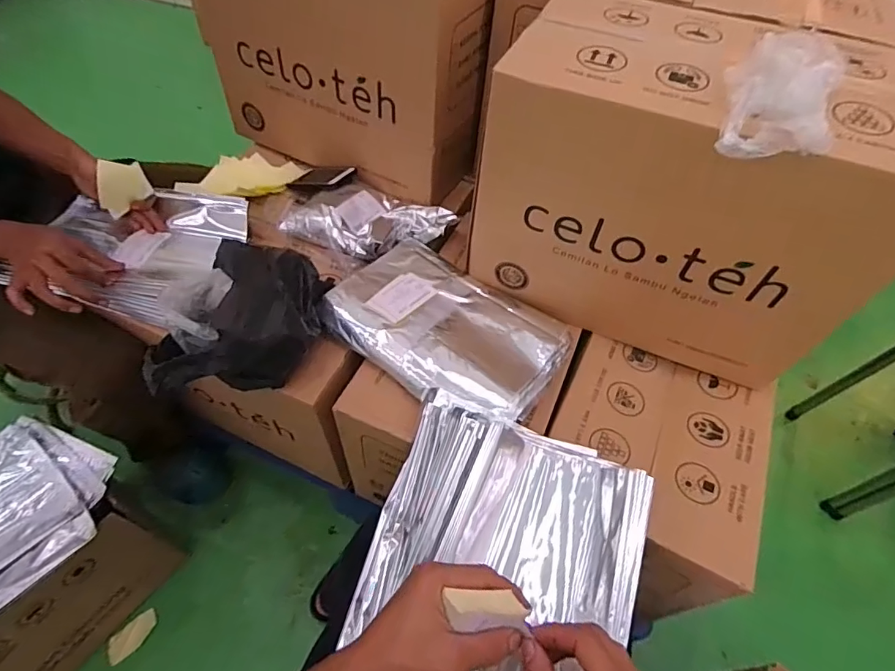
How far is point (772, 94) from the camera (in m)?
0.39
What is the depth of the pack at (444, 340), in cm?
68.1
